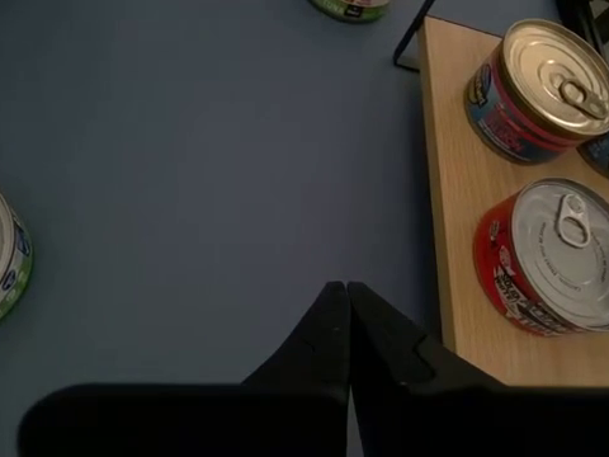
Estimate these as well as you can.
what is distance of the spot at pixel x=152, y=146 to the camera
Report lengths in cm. 25.5 cm
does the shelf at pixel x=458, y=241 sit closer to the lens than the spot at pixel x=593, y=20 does yes
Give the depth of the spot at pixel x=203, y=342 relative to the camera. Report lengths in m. 0.220 m
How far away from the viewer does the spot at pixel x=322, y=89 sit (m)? 0.309 m
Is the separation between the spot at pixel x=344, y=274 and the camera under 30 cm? yes
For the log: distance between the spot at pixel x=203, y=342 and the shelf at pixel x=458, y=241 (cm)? 15.1 cm
